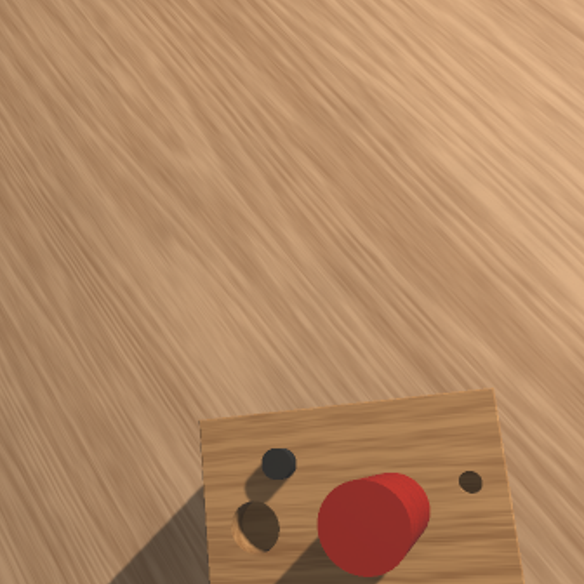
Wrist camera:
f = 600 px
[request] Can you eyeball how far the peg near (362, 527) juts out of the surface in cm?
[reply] 5
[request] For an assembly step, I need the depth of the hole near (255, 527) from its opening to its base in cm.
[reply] 1
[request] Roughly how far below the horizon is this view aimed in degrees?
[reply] 68
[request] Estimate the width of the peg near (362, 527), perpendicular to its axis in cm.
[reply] 2
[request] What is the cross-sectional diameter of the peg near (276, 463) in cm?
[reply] 1
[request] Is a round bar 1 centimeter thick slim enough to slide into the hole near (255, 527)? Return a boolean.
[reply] true
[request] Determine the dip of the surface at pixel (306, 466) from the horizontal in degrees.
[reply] 0
